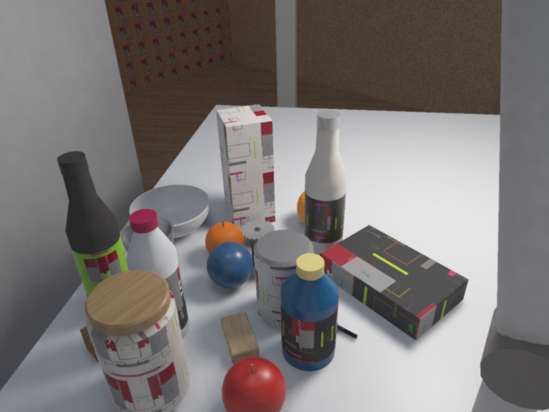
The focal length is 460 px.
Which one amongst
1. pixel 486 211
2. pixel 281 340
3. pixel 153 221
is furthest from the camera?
pixel 486 211

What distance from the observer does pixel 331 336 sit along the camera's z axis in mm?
523

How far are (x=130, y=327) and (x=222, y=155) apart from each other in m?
0.398

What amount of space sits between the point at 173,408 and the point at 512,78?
45.1 cm

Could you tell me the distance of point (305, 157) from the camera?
3.310 ft

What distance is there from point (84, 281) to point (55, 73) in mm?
642

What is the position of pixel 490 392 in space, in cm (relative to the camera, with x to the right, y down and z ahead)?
(16.3, 14.0, 34.5)

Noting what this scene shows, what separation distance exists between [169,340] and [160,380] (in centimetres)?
4.6

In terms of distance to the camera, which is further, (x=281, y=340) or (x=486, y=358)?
(x=281, y=340)

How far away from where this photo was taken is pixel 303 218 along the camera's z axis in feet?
2.493

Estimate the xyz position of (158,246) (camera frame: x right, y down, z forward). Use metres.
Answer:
(-0.130, 0.046, 0.513)

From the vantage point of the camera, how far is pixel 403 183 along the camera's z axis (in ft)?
2.962

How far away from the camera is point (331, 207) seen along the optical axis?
0.649 m

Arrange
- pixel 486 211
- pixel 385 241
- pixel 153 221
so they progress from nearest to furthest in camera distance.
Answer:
pixel 153 221 < pixel 385 241 < pixel 486 211

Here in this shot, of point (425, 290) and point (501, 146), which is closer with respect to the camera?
point (501, 146)

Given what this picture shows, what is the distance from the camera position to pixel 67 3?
41.38 inches

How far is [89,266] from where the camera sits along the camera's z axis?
0.564m

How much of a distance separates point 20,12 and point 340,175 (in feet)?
2.421

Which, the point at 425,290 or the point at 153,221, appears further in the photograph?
the point at 425,290

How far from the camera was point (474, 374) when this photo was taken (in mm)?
532

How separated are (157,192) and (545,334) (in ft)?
2.164

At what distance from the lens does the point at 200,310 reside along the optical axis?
62.9cm

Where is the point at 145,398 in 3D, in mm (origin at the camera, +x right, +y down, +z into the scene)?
(-132, 197, 468)
